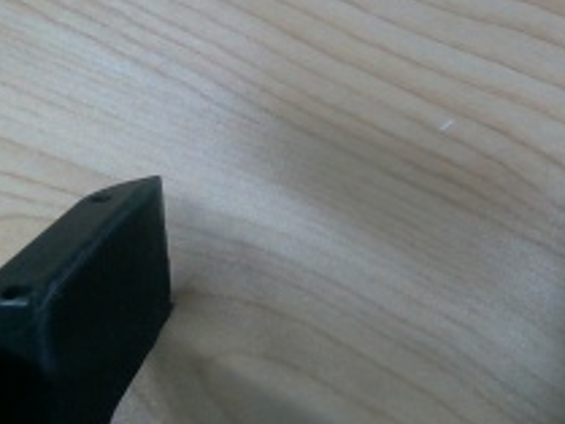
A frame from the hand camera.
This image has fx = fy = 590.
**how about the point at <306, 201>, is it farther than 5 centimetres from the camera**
Yes.

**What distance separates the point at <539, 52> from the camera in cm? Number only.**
12.0

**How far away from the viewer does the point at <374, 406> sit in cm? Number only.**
9.4

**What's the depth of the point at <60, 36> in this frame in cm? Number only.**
13.4

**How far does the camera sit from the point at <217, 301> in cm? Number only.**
10.4

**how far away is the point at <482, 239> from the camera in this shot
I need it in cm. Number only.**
10.4

